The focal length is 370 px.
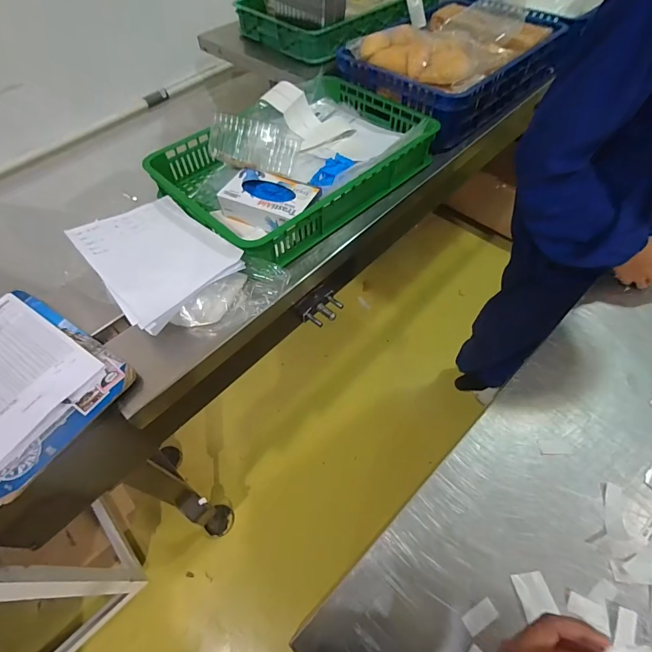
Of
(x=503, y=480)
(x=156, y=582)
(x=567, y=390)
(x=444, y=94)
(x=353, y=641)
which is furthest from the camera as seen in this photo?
(x=156, y=582)

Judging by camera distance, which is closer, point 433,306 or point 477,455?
point 477,455

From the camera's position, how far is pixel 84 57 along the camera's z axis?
1340mm

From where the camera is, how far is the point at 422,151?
0.885 meters

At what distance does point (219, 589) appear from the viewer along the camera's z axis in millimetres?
1174

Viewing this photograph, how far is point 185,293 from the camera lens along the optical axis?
652mm

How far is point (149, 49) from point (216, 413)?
1448 millimetres

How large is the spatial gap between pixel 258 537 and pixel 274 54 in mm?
1536

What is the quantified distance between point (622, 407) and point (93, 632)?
147.6cm

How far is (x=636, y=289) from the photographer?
28.57 inches

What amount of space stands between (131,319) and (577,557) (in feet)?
2.456

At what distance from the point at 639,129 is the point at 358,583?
771 millimetres

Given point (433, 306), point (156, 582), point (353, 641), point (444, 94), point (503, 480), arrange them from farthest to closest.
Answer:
point (433, 306) > point (156, 582) > point (444, 94) > point (503, 480) > point (353, 641)

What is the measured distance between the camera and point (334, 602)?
0.480 metres

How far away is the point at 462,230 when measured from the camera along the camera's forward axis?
2021mm

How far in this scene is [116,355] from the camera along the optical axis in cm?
62.4

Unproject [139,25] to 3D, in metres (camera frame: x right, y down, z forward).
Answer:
(-0.696, -1.121, 1.370)

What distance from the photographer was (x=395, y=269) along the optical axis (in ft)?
6.601

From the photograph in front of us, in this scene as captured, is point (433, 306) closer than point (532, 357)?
No

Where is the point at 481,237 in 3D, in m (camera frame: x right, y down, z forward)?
(0.835, -0.475, 1.968)

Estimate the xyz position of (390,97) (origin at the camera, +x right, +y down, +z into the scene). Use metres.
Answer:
(0.169, -0.599, 0.963)

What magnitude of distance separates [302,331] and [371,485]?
69.0cm

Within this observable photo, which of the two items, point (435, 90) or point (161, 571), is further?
point (161, 571)
